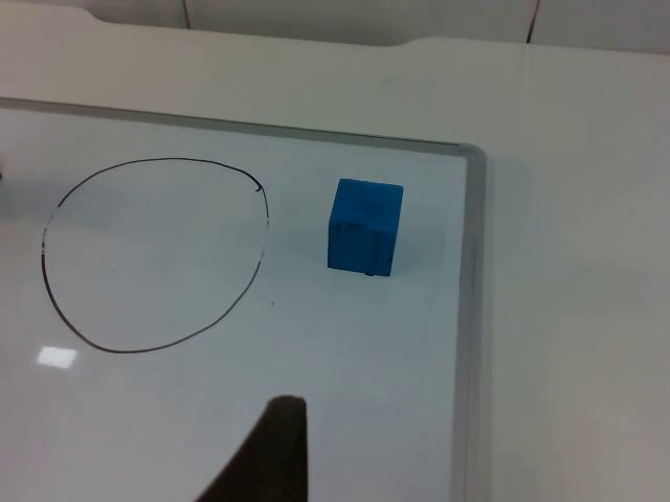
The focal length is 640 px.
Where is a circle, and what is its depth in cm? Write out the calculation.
Location: (154, 241)
Opposite edges: (41, 255), (263, 255)
Span in the image = 263 - 41 = 222 px
Actual span ~ 17.4 cm
Distance = focal length * actual span / span in the image = 640 * 17.4 / 222 = 50.2 cm
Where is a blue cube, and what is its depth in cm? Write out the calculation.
Location: (366, 206)
Opposite edges: (356, 271), (370, 182)
Span in the image = sqrt((370 - 356)**2 + (271 - 182)**2) = 90 px
Actual span ~ 6.9 cm
Distance = focal length * actual span / span in the image = 640 * 6.9 / 90 = 49.1 cm
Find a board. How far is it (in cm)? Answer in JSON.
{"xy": [201, 298], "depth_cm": 47.7}
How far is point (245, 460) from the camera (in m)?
0.09
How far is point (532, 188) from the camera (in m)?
0.56
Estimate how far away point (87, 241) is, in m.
0.52
